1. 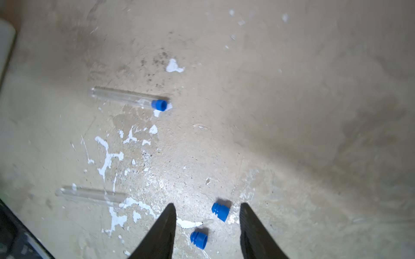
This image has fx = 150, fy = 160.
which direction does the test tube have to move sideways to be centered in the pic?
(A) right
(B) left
(A) right
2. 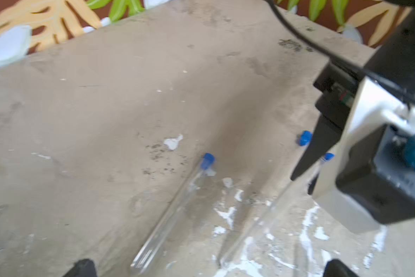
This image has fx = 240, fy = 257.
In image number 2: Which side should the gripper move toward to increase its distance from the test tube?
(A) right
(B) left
(A) right
